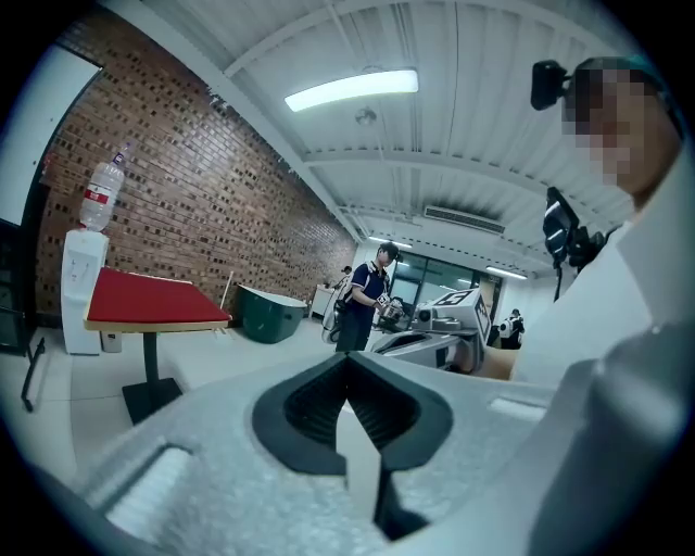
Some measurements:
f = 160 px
Need depth of pixel (242,193) from the camera. Roughly is fine. Spell it out.
Answer:
One hundred sixty-five centimetres
Estimate the distance that separates pixel (311,185) and pixel (276,253). Roughly is fine. Spell it out.
Answer:
One hundred thirty-seven centimetres
Does pixel (251,230) or pixel (344,168) sit farther from the camera?
Answer:
Pixel (344,168)
Work out how much farther pixel (349,180) lies from the camera than pixel (276,253) does. Roughly is fine. Spell it out.
Answer:
Forty-five centimetres
